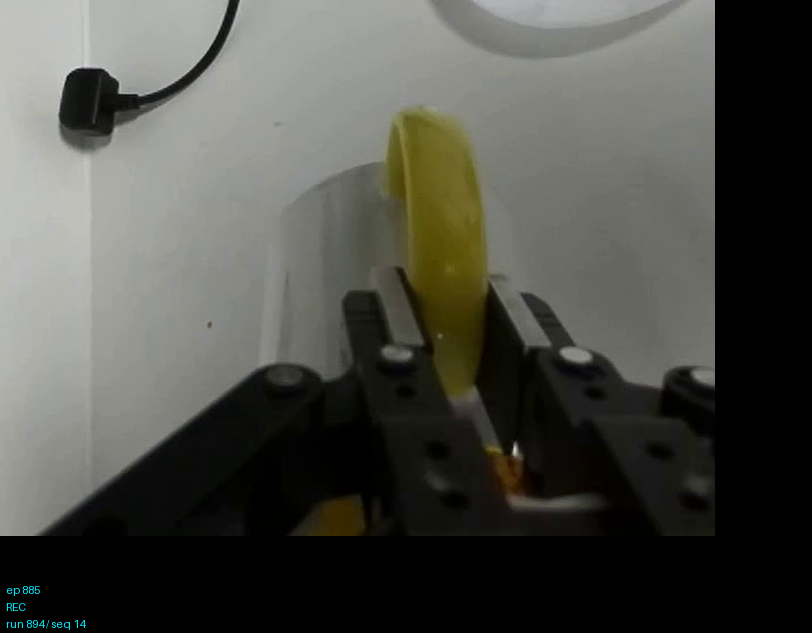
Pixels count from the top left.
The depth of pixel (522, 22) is 39.1 centimeters.
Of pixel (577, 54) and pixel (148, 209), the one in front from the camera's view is pixel (577, 54).
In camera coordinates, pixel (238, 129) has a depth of 52.2 centimeters.
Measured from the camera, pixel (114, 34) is 62.5 centimeters away.
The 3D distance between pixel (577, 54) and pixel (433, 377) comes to 30.9 centimeters.
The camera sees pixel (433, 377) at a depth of 12.4 centimeters.
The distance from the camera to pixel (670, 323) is 34.9 centimeters.
